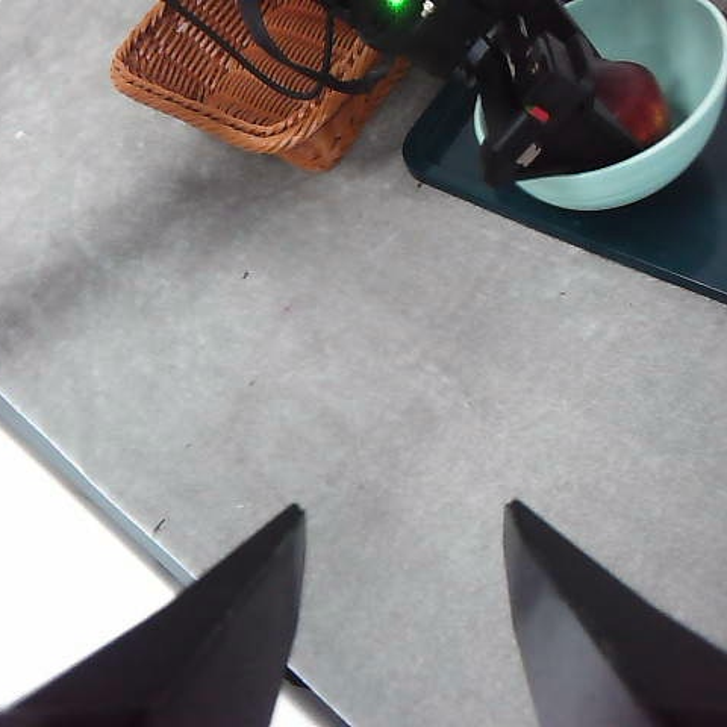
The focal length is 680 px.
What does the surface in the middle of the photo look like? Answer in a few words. A flat, mottled grey tabletop
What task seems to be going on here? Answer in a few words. A robot arm handling fruit in a bowl
What's the left-right, up-down, front-back correction to get the jaws on the plum near (636, 94) in mm? Just the number. Count left and up and forward as positive. (-106, +72, +230)
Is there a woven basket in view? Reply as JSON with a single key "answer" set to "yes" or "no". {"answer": "yes"}
